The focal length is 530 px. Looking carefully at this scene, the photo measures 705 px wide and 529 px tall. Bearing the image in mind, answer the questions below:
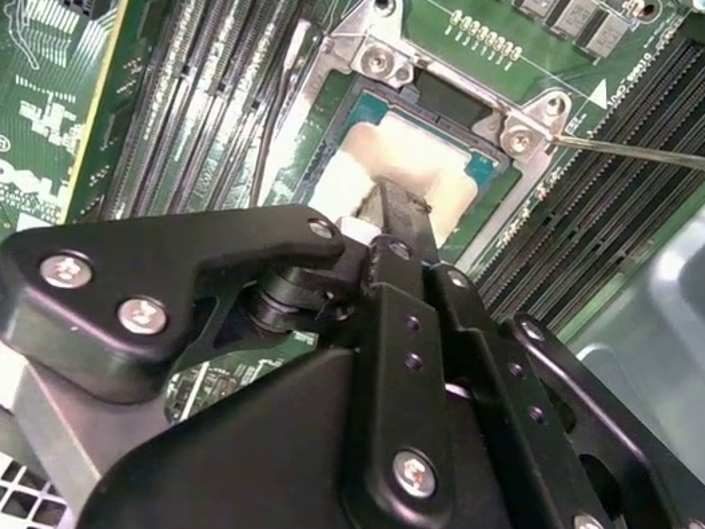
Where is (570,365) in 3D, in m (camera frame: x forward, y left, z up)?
(0.112, -0.046, -0.021)

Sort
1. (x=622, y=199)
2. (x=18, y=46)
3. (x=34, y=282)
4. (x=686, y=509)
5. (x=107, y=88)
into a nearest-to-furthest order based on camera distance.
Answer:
(x=34, y=282) → (x=686, y=509) → (x=107, y=88) → (x=18, y=46) → (x=622, y=199)

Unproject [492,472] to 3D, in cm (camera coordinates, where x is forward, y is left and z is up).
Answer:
(7.9, -2.1, -3.1)

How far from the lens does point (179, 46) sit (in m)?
0.141

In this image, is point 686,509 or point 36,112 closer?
point 686,509

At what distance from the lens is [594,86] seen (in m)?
0.148

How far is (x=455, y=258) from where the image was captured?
17.9 centimetres

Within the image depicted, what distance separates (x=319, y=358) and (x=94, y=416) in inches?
1.28

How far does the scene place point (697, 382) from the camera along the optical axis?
150 mm

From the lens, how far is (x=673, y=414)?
0.153 meters

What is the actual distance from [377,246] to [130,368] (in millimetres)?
64

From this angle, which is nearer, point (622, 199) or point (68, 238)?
point (68, 238)

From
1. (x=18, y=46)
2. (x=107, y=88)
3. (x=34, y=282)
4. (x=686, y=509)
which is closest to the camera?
(x=34, y=282)

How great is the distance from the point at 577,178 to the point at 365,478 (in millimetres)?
133

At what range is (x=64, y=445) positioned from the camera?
6.3cm

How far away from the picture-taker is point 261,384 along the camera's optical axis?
75mm

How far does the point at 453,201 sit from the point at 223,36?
0.080 meters

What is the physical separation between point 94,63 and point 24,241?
9.8 centimetres

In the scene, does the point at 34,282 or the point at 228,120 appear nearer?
the point at 34,282

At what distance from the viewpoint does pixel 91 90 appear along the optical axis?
0.151m

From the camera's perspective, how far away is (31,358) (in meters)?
0.066

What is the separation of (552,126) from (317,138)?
6.9cm

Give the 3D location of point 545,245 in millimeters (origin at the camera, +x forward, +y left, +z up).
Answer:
(176, -65, 7)
